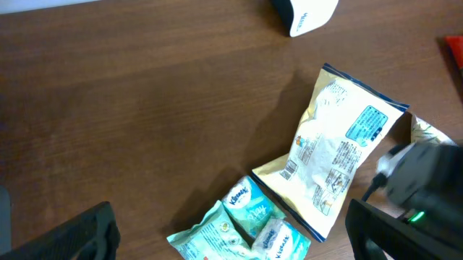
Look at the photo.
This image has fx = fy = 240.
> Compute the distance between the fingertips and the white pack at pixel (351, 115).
Around 301 millimetres, I'd say.
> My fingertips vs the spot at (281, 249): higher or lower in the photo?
In the photo, the fingertips appear higher than the spot at (281, 249).
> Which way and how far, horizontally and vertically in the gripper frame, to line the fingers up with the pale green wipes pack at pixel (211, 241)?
Move 25 millimetres to the left and 177 millimetres down.
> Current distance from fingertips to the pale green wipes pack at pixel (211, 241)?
It measures 220 millimetres.
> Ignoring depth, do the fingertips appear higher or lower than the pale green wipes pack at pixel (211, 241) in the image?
The fingertips are higher in the image.
